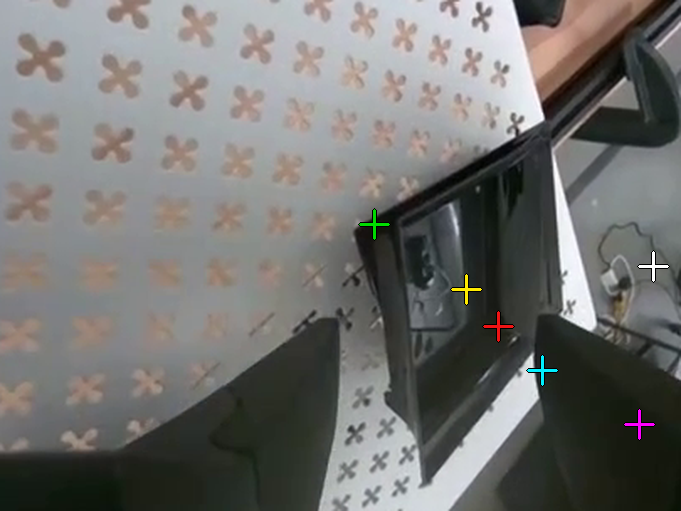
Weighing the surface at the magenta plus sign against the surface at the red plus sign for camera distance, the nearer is the surface at the magenta plus sign.
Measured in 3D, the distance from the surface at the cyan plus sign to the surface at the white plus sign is 2.65 m.
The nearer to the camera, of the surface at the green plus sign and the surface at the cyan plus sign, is the surface at the cyan plus sign.
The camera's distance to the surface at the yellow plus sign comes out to 0.14 m.
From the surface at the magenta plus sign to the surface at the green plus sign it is 0.07 m.
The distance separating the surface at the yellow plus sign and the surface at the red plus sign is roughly 0.02 m.
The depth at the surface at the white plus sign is 2.36 m.
